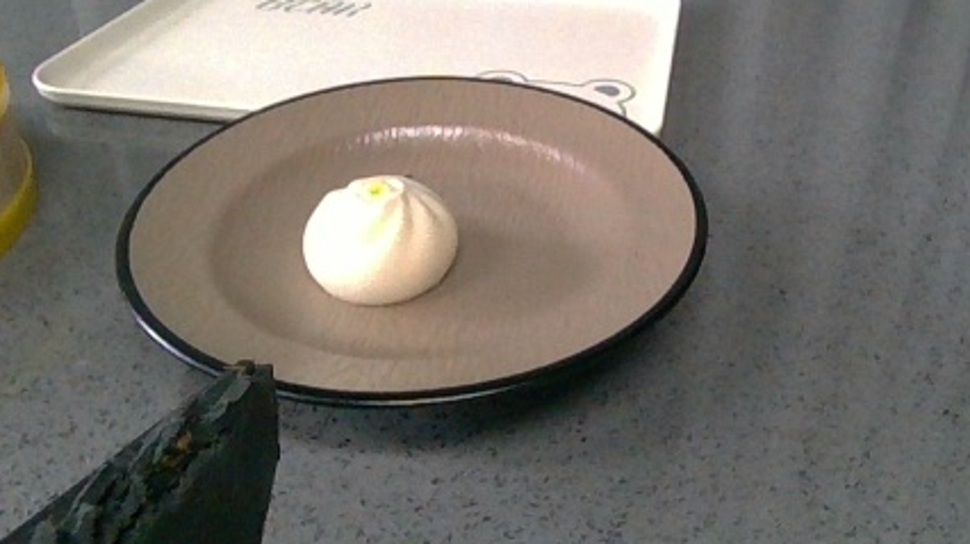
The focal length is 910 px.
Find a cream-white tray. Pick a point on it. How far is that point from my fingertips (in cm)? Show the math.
Where the fingertips would meet: at (625, 389), depth: about 10.0 cm
Cream-white tray: at (251, 33), depth: about 63.2 cm
Forward = object depth - fingertip depth = 63.2 - 10.0 = 53.2 cm
Right of the fingertips: about -21.9 cm
Down from the fingertips: about -13.0 cm
Total distance = sqrt(forward^2 + right^2 + down^2) = sqrt(53.2^2 + (-21.9)^2 + (-13.0)^2) = 59.0 cm
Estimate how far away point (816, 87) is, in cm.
56.7
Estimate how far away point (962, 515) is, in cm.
28.5
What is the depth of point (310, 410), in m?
0.321
